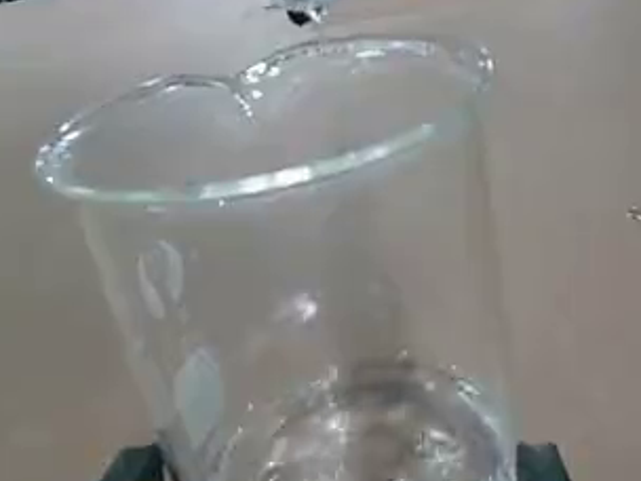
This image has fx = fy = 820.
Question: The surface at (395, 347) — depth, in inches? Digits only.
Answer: 6

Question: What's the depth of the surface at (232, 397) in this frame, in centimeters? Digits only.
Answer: 14

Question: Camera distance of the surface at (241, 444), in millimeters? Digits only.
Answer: 147

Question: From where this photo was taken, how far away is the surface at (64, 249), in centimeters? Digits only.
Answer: 36

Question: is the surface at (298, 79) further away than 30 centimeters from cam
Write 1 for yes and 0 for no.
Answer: 0

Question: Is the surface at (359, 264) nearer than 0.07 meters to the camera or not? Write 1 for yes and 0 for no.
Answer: 0

